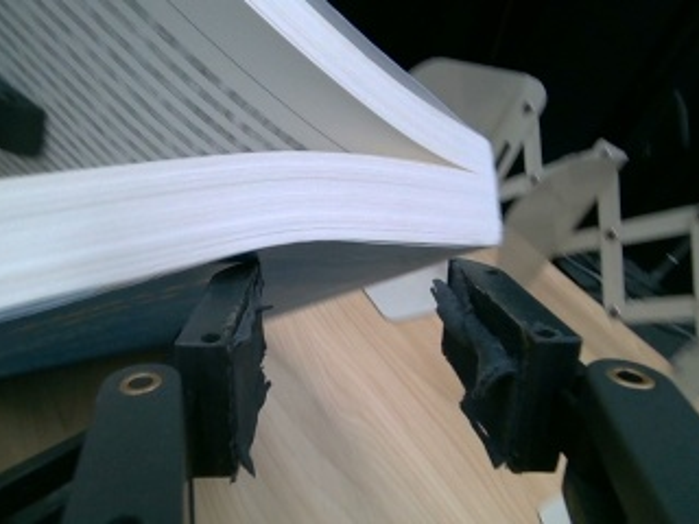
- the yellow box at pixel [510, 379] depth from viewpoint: not in this picture
- camera depth of pixel [40, 374]: 25 cm
